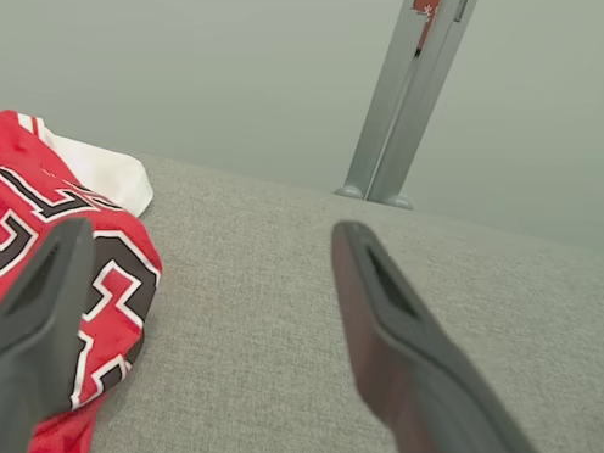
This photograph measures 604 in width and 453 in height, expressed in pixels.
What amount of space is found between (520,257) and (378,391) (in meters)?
0.398

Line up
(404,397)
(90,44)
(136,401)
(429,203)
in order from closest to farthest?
(404,397) → (136,401) → (90,44) → (429,203)

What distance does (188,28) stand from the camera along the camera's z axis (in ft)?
2.274

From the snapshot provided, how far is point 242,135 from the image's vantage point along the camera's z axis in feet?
2.503

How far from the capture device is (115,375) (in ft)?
0.739

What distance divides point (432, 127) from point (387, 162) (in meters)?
0.069

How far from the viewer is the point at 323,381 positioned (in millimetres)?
283

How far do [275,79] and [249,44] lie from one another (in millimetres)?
54

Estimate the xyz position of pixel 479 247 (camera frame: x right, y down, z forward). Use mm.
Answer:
(123, 14, 453)

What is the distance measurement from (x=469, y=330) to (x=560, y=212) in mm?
542

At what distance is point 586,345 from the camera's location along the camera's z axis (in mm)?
369

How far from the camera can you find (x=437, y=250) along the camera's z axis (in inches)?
16.88

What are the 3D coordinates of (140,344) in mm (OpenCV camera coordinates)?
(-70, 52, 255)

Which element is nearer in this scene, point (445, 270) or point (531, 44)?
point (445, 270)

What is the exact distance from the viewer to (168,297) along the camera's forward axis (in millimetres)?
304

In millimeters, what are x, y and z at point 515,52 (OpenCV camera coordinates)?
(240, -200, 725)

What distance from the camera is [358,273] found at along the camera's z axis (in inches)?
3.75

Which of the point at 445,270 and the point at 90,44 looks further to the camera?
the point at 90,44

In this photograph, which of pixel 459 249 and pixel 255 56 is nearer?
pixel 459 249

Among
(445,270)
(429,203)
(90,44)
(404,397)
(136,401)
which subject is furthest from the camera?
(429,203)

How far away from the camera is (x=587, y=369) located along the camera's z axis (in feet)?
1.141

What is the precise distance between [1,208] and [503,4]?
0.617 m

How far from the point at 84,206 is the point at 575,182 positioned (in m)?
0.697
